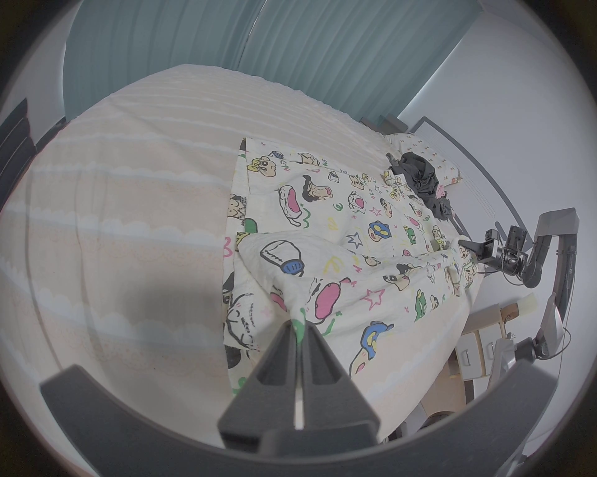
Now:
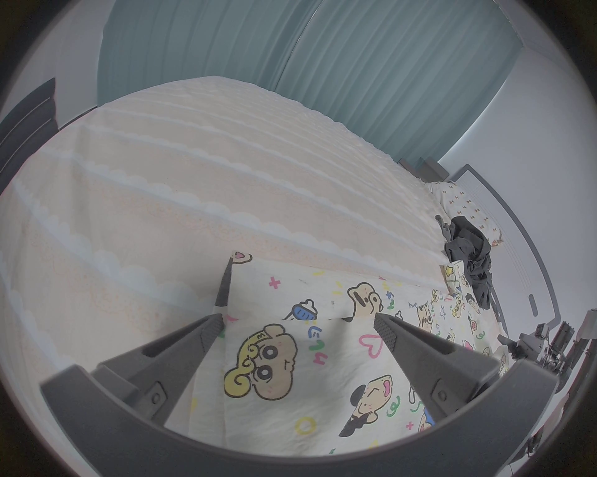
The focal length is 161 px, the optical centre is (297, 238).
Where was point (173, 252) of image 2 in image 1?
[217, 139]
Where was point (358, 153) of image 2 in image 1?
[313, 110]
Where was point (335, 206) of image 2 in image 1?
[291, 132]
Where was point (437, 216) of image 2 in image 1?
[387, 154]
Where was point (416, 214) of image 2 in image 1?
[362, 147]
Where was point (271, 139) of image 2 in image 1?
[247, 103]
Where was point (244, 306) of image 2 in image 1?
[252, 152]
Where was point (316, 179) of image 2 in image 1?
[279, 121]
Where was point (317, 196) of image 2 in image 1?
[280, 128]
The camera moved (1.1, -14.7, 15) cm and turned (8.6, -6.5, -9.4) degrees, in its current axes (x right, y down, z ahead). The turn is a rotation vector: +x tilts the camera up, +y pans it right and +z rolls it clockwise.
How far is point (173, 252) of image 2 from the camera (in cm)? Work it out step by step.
Match in image 1: (217, 139)
Lens distortion: too large to triangulate
Depth ~ 9.3 cm
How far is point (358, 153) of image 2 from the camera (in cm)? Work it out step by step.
Match in image 1: (313, 110)
Lens distortion: too large to triangulate
Depth ~ 48.7 cm
